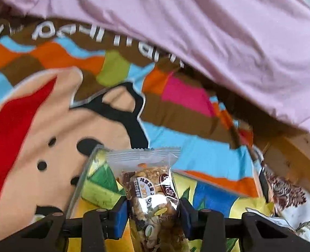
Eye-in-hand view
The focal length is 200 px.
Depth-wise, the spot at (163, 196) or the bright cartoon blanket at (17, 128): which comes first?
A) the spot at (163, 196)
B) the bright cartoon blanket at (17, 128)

A)

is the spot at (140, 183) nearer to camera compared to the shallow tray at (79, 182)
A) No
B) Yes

B)

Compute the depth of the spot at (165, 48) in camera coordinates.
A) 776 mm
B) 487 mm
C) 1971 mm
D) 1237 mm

B)

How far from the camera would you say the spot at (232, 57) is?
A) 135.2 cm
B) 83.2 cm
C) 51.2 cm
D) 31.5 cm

C)

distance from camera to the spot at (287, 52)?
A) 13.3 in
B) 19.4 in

B)

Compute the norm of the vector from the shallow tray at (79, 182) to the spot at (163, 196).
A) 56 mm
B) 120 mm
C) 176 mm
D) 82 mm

B)

